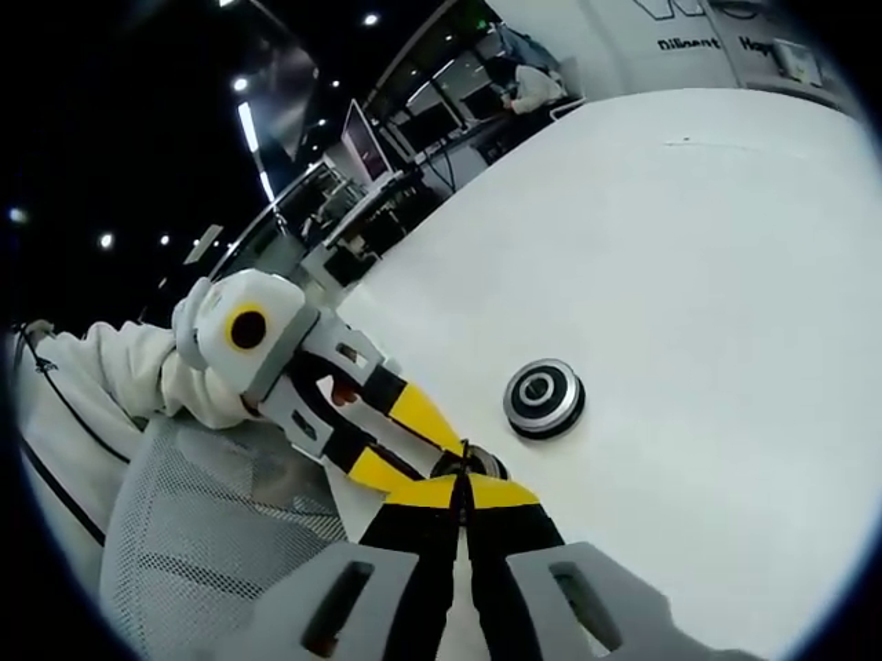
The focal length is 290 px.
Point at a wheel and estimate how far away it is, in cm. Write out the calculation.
Position in the image: (545, 397)
Endpoints: (507, 417), (580, 380)
Apparent size = √((580 - 507)² + (417 - 380)²) = 82 px
Real size ≈ 4.1 cm
Depth = focal length × real size / apparent size = 290 × 4.1 / 82 = 14.5 cm
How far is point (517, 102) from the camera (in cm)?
151.8
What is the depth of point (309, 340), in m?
0.17
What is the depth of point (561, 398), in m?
0.13
